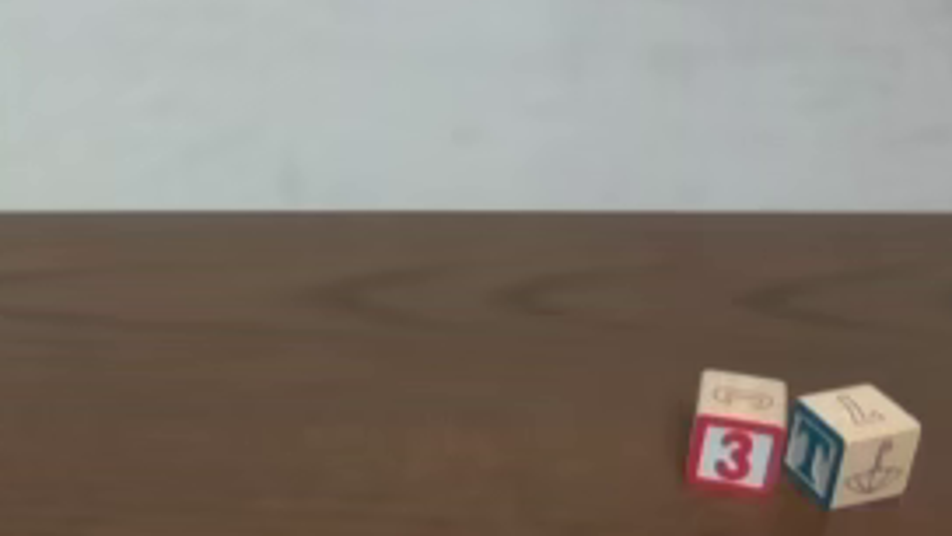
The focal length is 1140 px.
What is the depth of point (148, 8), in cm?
55.7
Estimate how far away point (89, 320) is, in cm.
51.1
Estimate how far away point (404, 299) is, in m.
0.521
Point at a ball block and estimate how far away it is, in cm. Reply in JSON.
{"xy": [740, 401], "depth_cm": 38.9}
